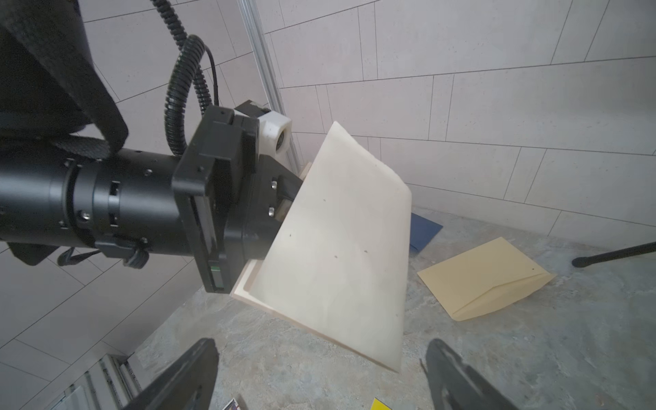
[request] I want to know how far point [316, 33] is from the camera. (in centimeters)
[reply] approx. 56.5 cm
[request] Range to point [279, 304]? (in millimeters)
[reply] approx. 128 mm
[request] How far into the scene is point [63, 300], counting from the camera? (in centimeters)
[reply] approx. 48.0 cm
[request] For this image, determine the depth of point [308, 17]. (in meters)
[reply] approx. 0.553 m
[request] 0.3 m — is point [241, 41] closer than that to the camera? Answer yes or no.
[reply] no
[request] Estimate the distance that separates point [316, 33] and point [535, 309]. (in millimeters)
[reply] approx. 722 mm
